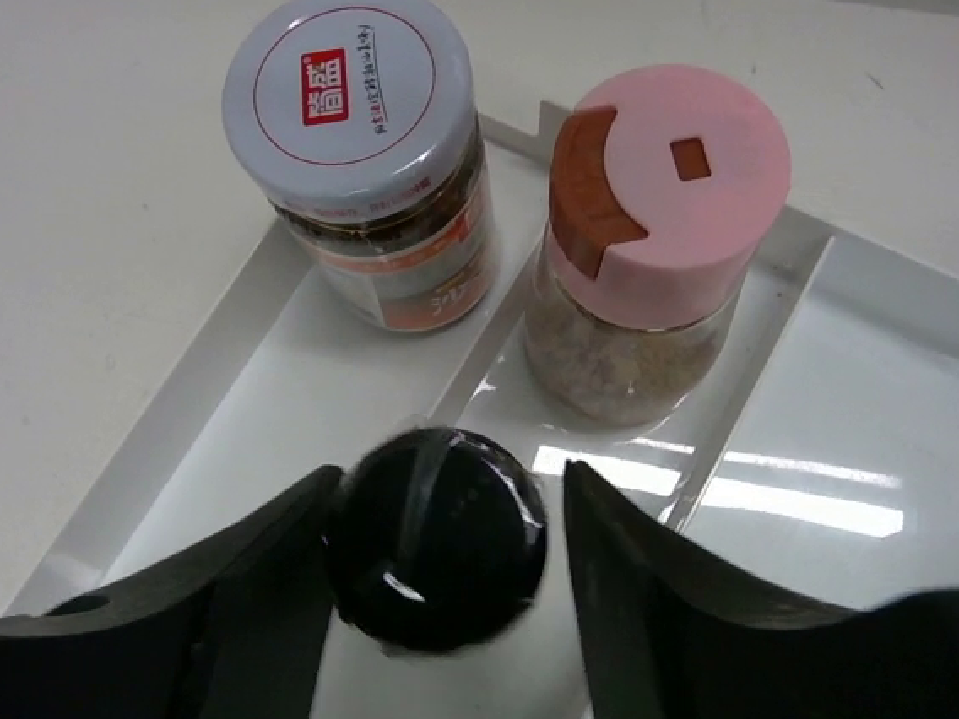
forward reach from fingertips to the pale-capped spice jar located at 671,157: 3.3 cm
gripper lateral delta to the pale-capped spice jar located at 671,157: 4.2 cm right
